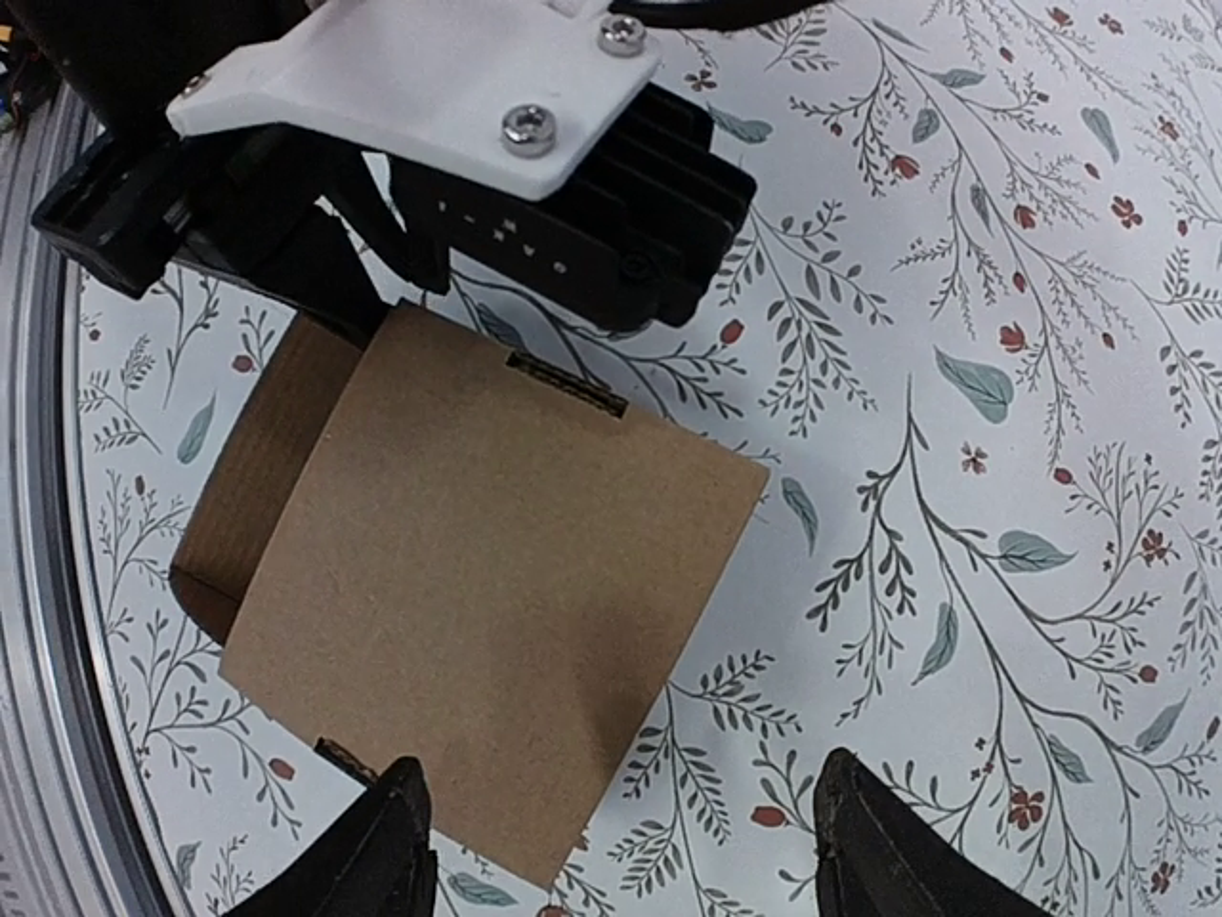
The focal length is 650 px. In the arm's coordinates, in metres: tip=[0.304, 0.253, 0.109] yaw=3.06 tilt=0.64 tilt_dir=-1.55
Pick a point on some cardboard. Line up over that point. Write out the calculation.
Cardboard: pixel (499, 549)
Going straight down, the gripper lands at: (635, 736)
Error right in the image ≈ -0.029 m
Error up in the image ≈ 0.041 m
Image right, in the arm's axes = (cos(yaw), sin(yaw)) = (cos(3.06), sin(3.06)) = (-0.997, 0.082)
Image up, in the arm's axes = (-sin(yaw), cos(yaw)) = (-0.082, -0.997)
Move = error right * image right + error up * image up = -0.029 * (-0.997, 0.082) + 0.041 * (-0.082, -0.997) = (0.026, -0.043) m
Goal = tip + move = (0.304, 0.253) + (0.026, -0.043) = (0.330, 0.210) m
Length of the move = sqrt(0.026^2 + (-0.043)^2) = 0.050 m
Lined up already (within 0.02 m)? 0.050 >= 0.02, so no
